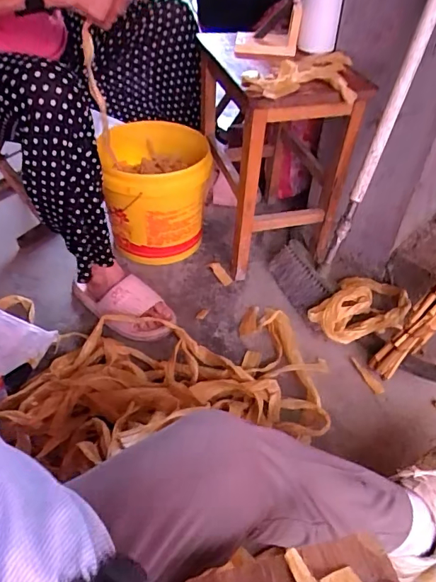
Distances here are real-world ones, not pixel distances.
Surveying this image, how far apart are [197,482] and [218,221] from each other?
3.074ft

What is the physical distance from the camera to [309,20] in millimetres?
871

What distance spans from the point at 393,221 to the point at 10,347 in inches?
32.30

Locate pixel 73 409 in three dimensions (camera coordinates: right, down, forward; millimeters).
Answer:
(-229, 188, 715)

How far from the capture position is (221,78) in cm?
89.8

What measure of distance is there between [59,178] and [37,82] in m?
0.138

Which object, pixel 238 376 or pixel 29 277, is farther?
pixel 29 277

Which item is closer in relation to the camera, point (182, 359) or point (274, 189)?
point (182, 359)

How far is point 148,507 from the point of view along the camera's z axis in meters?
0.367

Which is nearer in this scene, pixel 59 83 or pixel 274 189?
pixel 59 83

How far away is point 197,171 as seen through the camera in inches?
35.97

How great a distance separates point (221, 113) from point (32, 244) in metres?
0.967

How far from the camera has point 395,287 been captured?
0.992 metres

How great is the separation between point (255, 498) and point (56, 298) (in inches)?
28.27

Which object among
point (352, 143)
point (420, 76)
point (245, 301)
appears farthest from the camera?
point (245, 301)

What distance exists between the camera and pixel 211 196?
46.82 inches

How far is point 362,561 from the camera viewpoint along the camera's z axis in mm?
345

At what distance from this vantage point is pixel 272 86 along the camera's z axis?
0.719 m

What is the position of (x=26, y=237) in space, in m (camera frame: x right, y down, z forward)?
(-0.448, -0.125, 1.057)

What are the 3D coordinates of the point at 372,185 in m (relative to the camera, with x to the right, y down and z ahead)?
(0.339, -0.232, 0.990)

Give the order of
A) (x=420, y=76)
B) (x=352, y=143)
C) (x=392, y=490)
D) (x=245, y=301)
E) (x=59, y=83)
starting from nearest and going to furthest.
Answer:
(x=392, y=490), (x=59, y=83), (x=420, y=76), (x=352, y=143), (x=245, y=301)

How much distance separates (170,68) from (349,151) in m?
0.459

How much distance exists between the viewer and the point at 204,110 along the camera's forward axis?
106.3 cm
